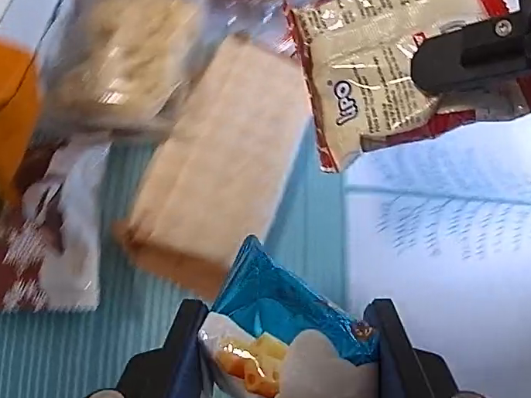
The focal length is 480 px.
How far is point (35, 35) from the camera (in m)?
0.17
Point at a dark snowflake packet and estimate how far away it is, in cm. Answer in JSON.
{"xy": [43, 243], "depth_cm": 16.9}
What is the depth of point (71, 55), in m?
0.20
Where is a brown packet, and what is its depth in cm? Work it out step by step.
Pixel: (206, 151)
Edges: (168, 138), (281, 198)
Apparent size = √((281 − 168)² + (198 − 138)²) = 128 px
True size ≈ 5.5 cm
Distance = focal length × true size / apparent size = 480 × 5.5 / 128 = 20.6 cm
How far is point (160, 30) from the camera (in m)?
0.21
